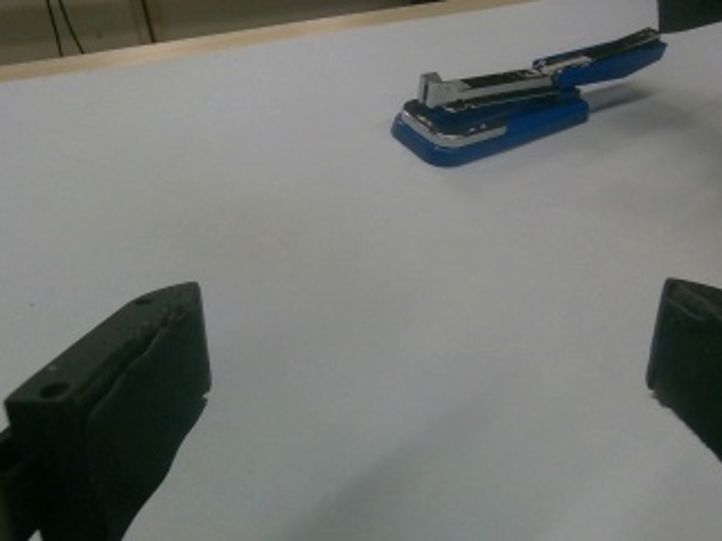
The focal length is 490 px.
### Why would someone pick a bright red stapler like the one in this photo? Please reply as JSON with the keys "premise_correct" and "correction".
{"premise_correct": false, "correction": "The stapler is blue with metallic parts, not red, and the photo doesn't show why it was chosen."}

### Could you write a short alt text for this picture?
A blue and silver stapler lies on a pale surface beyond two dark gripper fingers.

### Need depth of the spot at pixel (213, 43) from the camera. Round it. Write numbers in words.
forty-six centimetres

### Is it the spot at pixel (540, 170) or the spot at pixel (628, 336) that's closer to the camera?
the spot at pixel (628, 336)

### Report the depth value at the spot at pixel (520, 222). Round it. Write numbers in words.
twenty-four centimetres

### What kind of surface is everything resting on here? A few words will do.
A plain, pale white tabletop

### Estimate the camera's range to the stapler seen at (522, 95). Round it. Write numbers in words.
thirty centimetres

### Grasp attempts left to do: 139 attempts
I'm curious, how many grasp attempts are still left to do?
There are 139 attempts left to do.

